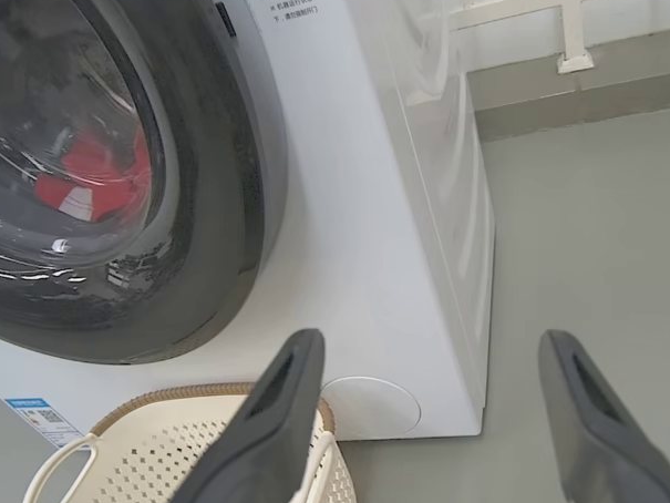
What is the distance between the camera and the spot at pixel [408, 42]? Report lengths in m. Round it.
Approximately 0.45 metres

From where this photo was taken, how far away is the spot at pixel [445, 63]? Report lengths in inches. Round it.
Approximately 23 inches

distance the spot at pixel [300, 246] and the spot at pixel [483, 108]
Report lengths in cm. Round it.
Approximately 81 centimetres

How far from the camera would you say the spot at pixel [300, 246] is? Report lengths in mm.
Approximately 440 millimetres

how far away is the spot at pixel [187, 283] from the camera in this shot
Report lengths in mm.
Approximately 440 millimetres

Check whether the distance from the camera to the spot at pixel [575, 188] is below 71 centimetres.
No

